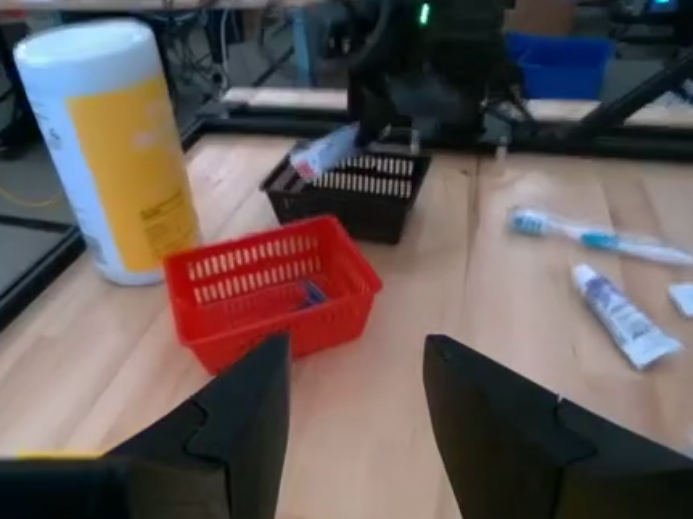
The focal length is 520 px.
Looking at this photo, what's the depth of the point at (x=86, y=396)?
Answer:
38.2 cm
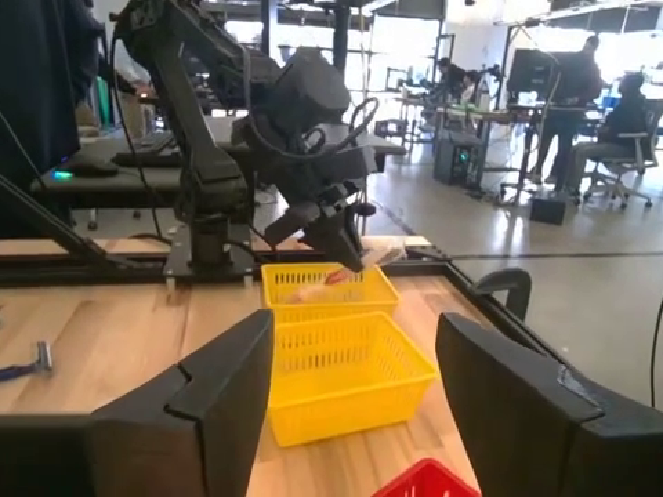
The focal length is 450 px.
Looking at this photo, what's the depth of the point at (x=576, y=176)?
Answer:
419.4 cm
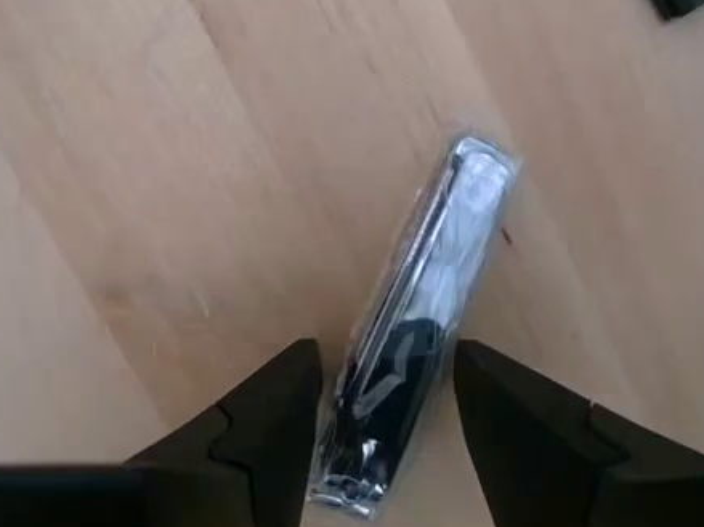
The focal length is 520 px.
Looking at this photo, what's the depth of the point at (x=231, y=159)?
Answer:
9.8 cm
